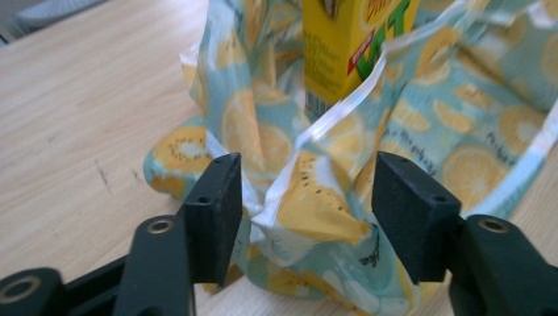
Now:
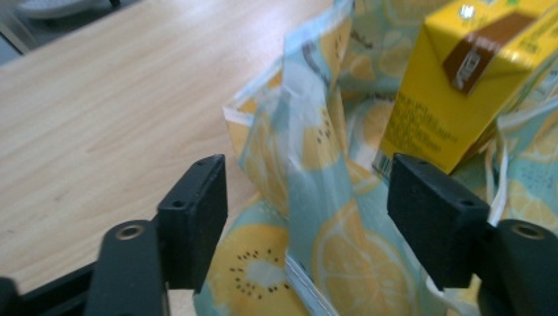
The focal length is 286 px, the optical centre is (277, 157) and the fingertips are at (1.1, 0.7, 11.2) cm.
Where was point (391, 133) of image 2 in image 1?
[307, 68]
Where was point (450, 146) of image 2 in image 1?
[339, 65]
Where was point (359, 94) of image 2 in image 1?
[297, 52]
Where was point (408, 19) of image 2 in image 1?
out of view
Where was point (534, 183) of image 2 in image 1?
[416, 100]
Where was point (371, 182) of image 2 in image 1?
[286, 99]
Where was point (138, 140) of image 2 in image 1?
[119, 96]
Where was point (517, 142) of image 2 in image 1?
[403, 68]
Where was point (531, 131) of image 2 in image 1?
[413, 58]
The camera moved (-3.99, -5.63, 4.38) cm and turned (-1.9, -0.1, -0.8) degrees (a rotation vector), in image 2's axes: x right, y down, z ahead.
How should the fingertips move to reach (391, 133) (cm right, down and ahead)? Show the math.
Same point in image 1: (307, 68)
Lens distortion: small
Without the rotation = (307, 68) rotated by (1.9, 0.1, 0.8) degrees = (309, 58)
Parallax in x = 309 - 391 = -82 px
Pixels from centre = 309 - 277 = 32 px
Depth = (focal length · move right - pixels from centre · move ahead) / parallax = (286 · (-3.99) - 32 · 4.38) / (-82) = (-1141.14 - 140.16) / (-82) = -1281.3 / (-82) = 15.6 cm
Right of the camera = (x - centre x) · depth / focal length = (391 - 277) · 15.6 / 286 = 6.2 cm
Down from the camera = (y - centre y) · depth / focal length = (133 - 157) · 15.6 / 286 = -1.3 cm
From the fingertips = (right, down, depth) - fingertips = (6.2, -1.3, 15.6) - (1.1, 0.7, 11.2) = (5.1, -2.0, 4.4) cm
Is that point where the fingertips would close? no
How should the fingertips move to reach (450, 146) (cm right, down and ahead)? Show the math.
Same point in image 1: (339, 65)
Lens distortion: small
Without the rotation = (339, 65) rotated by (1.9, 0.1, 0.8) degrees = (342, 55)
Parallax in x = 342 - 450 = -108 px
Pixels from centre = 342 - 277 = 65 px
Depth = (focal length · move right - pixels from centre · move ahead) / parallax = (286 · (-3.99) - 65 · 4.38) / (-108) = (-1141.14 - 284.7) / (-108) = -1425.84 / (-108) = 13.2 cm
Right of the camera = (x - centre x) · depth / focal length = (450 - 277) · 13.2 / 286 = 8.0 cm
Down from the camera = (y - centre y) · depth / focal length = (146 - 157) · 13.2 / 286 = -0.5 cm
From the fingertips = (right, down, depth) - fingertips = (8.0, -0.5, 13.2) - (1.1, 0.7, 11.2) = (6.9, -1.2, 2.0) cm
Is that point where the fingertips would close? no
